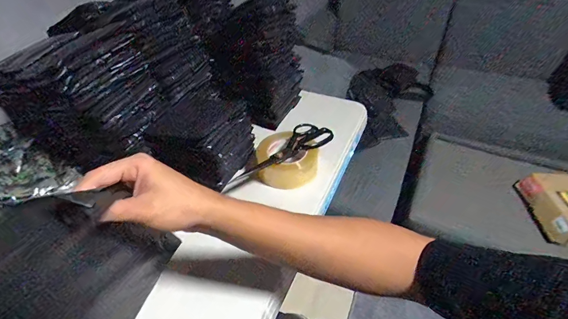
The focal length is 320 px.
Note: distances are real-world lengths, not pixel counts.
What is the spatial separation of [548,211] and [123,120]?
50.78 inches

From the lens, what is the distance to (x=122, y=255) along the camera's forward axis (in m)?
0.422

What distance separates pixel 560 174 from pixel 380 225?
991 millimetres

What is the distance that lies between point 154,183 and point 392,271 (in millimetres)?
275

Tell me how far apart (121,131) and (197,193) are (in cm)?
29.6

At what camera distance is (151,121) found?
0.581m

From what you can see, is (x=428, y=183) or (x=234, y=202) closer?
(x=234, y=202)

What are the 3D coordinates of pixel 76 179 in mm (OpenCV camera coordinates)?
(-396, 38, 616)

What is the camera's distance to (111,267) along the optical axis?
0.417 meters

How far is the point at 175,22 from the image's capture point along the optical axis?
644mm

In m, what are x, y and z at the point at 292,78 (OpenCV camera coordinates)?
(0.020, -0.192, 0.768)

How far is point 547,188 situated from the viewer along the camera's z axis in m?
1.056

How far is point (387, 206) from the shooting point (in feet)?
3.350

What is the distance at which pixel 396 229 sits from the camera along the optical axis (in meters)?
0.401

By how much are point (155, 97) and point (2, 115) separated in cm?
31.0

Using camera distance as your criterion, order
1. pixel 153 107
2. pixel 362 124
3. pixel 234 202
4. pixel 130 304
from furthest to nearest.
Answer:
pixel 362 124
pixel 153 107
pixel 130 304
pixel 234 202

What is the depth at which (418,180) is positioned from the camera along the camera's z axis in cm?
80.5

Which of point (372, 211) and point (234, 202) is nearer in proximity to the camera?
point (234, 202)

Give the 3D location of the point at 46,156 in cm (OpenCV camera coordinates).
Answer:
(-45.0, -0.6, 61.0)

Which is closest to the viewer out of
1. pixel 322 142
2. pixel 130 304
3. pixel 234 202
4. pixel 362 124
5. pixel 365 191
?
pixel 234 202

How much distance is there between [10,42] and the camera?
0.601 meters

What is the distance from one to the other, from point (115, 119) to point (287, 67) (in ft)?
1.275

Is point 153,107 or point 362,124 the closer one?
point 153,107
